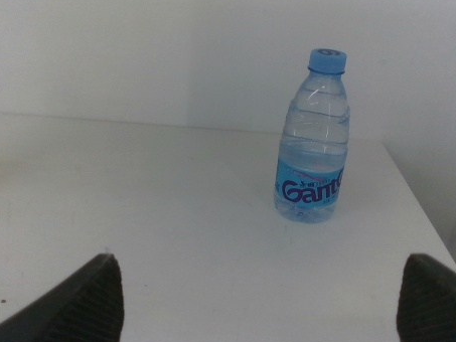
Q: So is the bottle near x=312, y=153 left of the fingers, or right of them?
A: Right
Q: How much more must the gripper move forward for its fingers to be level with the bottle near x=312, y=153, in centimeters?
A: About 29 cm
